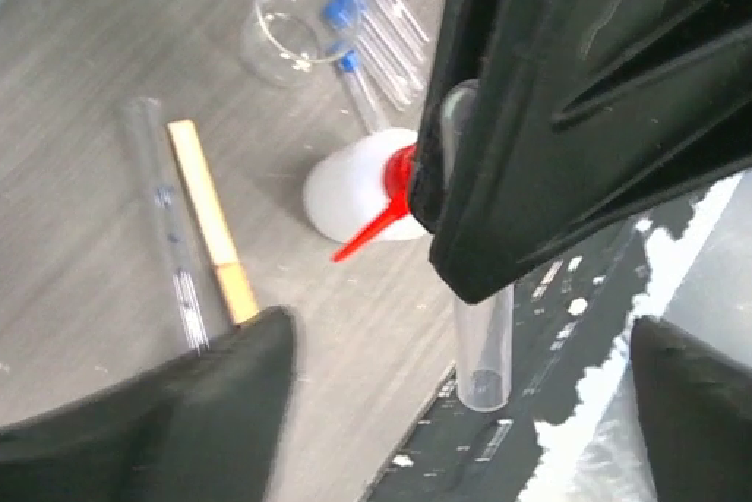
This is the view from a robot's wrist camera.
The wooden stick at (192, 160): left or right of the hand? left
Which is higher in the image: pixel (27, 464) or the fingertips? the fingertips
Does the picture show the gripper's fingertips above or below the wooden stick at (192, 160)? below
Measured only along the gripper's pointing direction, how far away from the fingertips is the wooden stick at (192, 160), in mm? 187
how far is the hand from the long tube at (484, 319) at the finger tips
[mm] 15
